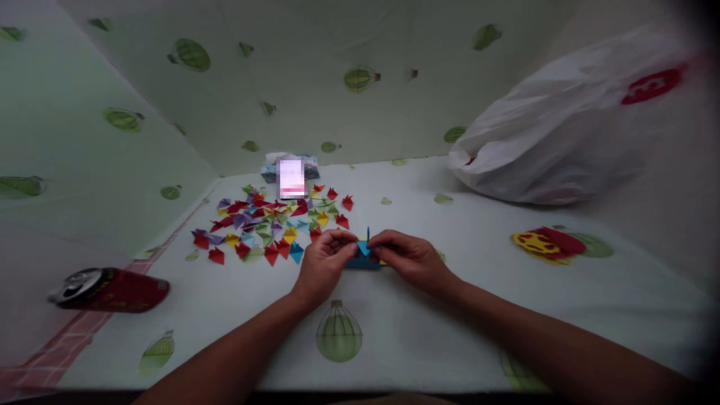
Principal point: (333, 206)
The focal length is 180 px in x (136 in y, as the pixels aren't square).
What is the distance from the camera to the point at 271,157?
21.17 inches

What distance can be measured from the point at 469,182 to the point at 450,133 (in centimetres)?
23.7

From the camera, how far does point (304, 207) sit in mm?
442

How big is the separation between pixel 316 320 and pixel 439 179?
1.735 feet

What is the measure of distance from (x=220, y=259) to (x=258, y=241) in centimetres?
8.3

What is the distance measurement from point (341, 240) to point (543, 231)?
15.06 inches

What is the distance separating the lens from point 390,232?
0.231m

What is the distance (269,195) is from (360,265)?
37.5 centimetres

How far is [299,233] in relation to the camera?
0.391 m

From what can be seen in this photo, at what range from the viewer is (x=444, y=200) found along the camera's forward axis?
1.390 feet

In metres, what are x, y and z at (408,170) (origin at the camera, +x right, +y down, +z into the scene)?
(0.237, -0.150, 0.552)

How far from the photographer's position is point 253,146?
54.8 centimetres

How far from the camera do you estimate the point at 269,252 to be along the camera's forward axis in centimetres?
35.6

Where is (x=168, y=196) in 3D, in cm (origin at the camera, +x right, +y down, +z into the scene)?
(-45.0, -3.4, 47.8)

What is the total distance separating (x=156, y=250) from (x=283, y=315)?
16.11 inches

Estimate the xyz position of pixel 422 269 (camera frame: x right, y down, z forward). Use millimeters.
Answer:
(106, 99, 207)

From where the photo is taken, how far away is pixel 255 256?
359 millimetres

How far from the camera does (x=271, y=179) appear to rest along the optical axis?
1.851ft
